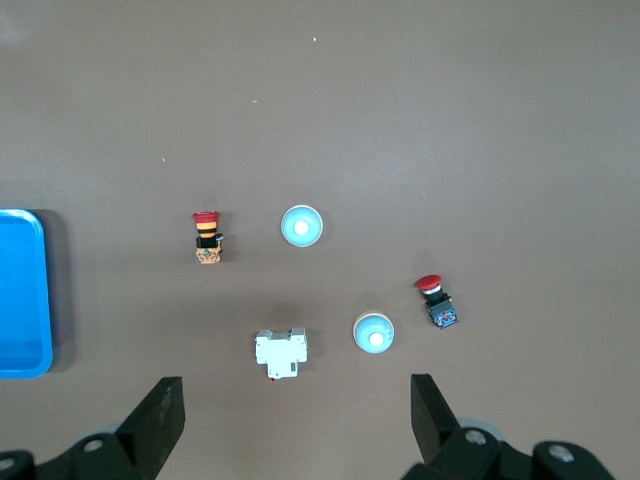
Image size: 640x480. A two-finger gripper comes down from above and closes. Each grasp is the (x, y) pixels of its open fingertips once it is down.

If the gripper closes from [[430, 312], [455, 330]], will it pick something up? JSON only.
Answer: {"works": false, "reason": "finger_hits_object"}

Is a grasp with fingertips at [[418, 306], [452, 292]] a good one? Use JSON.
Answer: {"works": true}

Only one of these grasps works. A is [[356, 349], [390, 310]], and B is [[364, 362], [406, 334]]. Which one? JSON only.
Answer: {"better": "A", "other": "slips"}

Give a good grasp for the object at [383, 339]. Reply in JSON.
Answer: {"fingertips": [[348, 339], [396, 321]]}

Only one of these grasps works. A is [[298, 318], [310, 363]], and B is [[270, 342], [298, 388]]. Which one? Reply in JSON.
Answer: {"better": "A", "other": "finger_hits_object"}

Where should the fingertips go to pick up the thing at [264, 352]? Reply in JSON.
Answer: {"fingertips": [[257, 369], [312, 361]]}

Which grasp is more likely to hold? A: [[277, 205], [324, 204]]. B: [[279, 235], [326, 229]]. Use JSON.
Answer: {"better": "B", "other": "slips"}

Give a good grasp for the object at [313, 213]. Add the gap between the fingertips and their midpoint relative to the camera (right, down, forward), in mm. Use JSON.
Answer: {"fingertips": [[281, 209], [322, 242]], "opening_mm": 81, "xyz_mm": [-30, -24, 596]}

